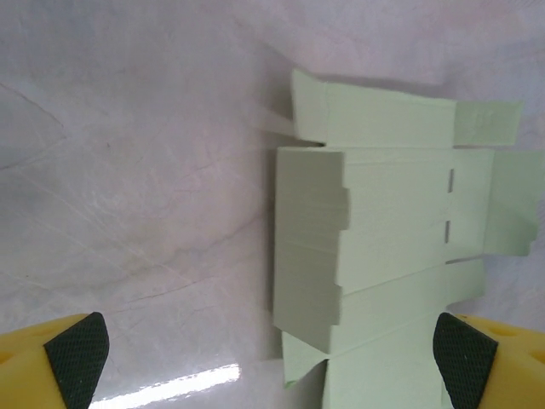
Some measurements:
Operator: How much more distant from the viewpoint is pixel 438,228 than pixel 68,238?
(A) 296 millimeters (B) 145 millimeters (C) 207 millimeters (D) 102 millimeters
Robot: B
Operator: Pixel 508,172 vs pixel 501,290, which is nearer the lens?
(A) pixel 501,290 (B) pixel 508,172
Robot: B
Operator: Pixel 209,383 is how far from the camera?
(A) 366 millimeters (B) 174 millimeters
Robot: B
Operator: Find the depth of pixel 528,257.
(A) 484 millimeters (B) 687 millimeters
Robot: A
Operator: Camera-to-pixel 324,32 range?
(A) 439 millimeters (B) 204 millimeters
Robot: B
